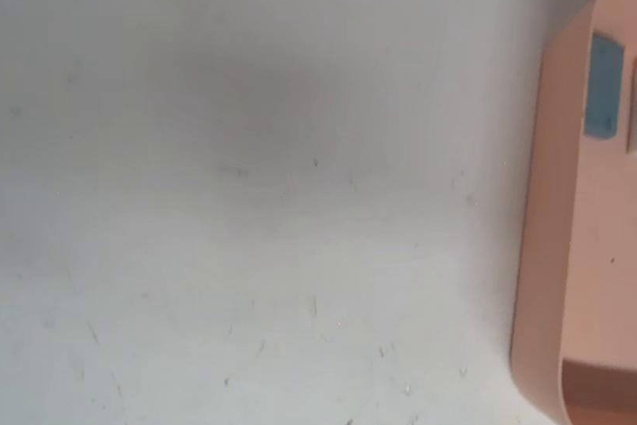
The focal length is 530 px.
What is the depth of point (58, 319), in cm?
18.6
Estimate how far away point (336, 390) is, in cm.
21.3
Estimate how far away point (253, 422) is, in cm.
20.2
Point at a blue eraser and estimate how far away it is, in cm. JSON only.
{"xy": [607, 56], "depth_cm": 25.6}
